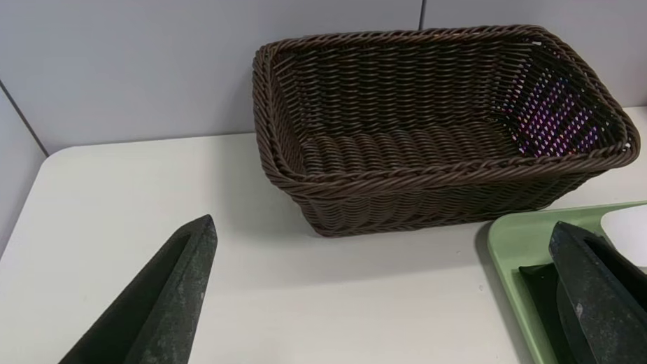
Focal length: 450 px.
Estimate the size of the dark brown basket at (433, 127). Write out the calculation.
Actual size ≈ 29.7 cm
Opposite edges: (257, 141), (622, 110)
Size in pixels = √((622 − 257)² + (141 − 110)²) = 366 px
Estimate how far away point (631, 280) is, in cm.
9.4
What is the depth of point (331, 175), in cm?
31.6
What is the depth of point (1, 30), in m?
0.384
